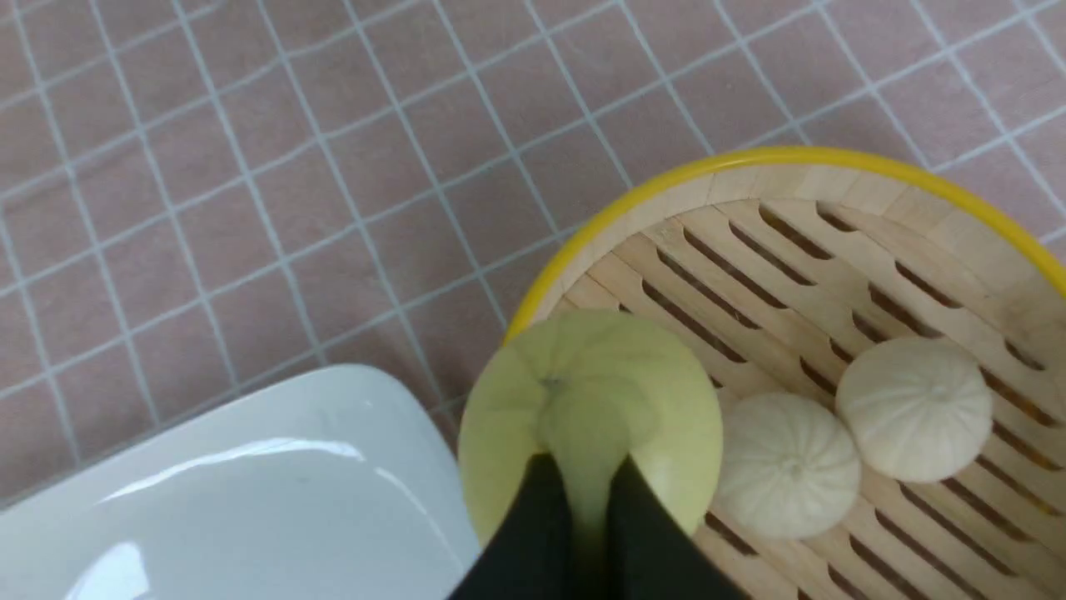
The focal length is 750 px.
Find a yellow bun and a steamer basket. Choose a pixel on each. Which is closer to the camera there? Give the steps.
Yellow bun: pixel (594, 392), depth ≈ 11.1 cm
Steamer basket: pixel (797, 252), depth ≈ 30.7 cm
Depths: 11.1 < 30.7
Closer: yellow bun
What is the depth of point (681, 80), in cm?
36.2
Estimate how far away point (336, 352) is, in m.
0.342
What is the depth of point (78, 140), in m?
0.381
